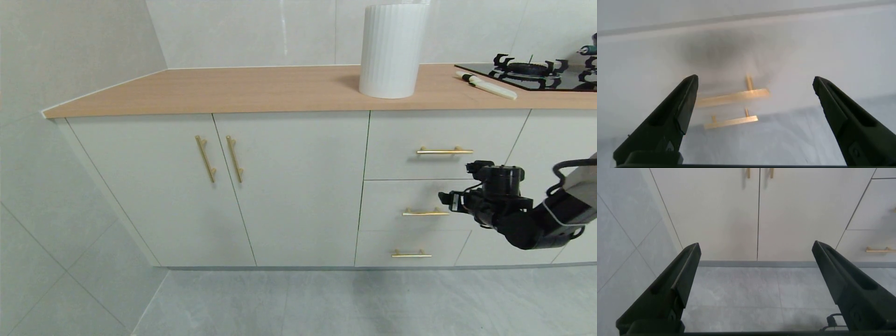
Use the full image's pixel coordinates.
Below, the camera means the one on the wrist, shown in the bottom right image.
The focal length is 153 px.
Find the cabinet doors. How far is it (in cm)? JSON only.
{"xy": [714, 214], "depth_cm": 67.2}
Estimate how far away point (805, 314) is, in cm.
76.0
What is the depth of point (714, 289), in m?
0.893
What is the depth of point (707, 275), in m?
0.973
